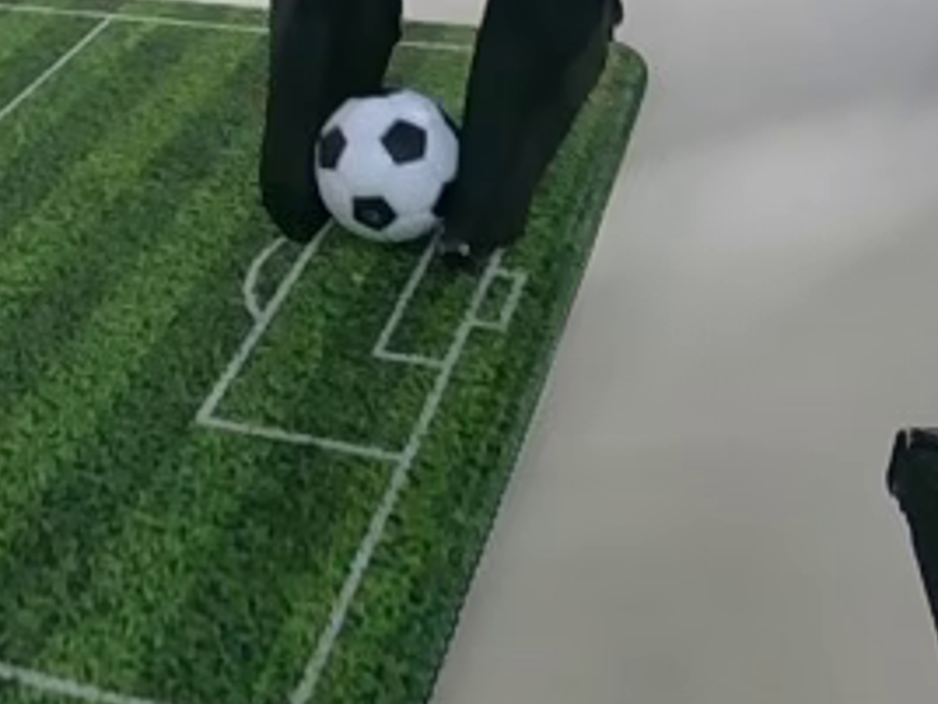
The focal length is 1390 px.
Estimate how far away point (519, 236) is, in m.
0.205
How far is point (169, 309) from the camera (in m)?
0.211
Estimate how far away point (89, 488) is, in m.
0.178
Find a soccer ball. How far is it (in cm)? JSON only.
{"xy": [390, 141], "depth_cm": 20.4}
